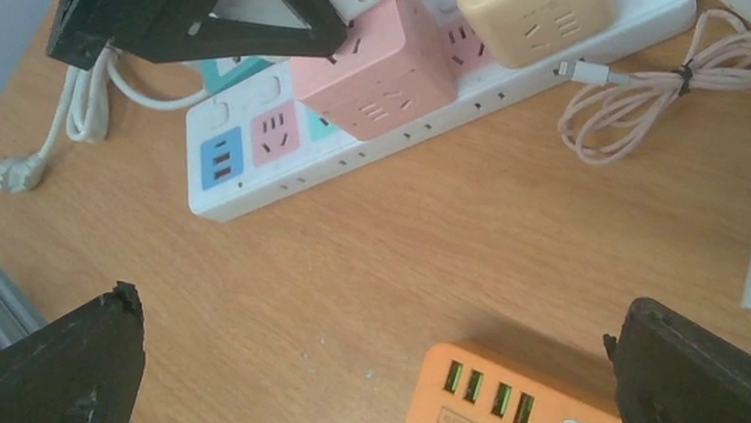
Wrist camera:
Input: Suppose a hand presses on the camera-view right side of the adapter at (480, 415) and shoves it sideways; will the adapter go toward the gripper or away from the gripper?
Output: Toward the gripper
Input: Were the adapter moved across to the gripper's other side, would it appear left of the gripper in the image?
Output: Yes
